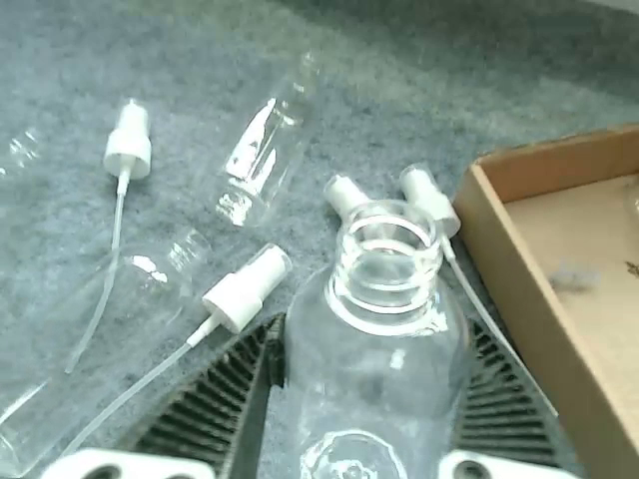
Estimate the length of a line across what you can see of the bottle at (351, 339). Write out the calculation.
Physical span ≈ 4.6 cm
Opposite edges: (285, 339), (469, 339)
Apparent span = 469 - 285 = 184 px
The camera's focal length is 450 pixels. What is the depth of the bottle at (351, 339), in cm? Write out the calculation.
Depth = focal length · physical span / apparent span = 450 · 4.6 / 184 = 11.2 cm
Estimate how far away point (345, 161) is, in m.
0.262
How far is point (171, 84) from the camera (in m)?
0.285
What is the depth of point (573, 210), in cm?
25.0
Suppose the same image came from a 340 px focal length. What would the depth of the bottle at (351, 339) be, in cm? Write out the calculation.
Depth = focal length · physical span / apparent span = 340 · 4.6 / 184 = 8.5 cm
